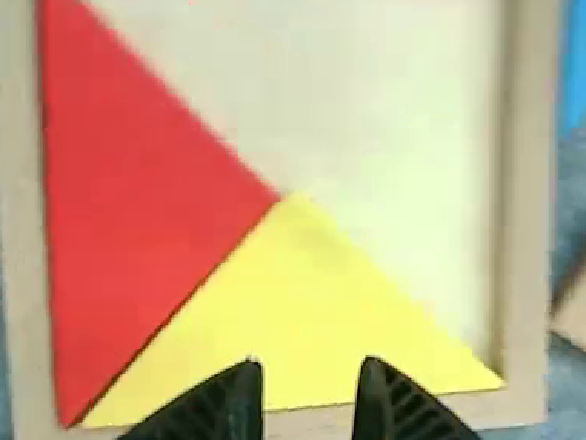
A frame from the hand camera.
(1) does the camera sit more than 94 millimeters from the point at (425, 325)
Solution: Yes.
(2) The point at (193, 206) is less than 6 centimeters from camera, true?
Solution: No.
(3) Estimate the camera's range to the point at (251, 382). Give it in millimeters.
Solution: Estimated at 116 millimeters.
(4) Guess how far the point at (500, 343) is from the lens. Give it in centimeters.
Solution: It's 16.0 centimeters away.
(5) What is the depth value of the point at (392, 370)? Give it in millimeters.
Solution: 116 millimeters from the camera.
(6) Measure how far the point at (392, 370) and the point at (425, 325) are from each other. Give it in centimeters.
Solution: Approximately 4.4 centimeters.
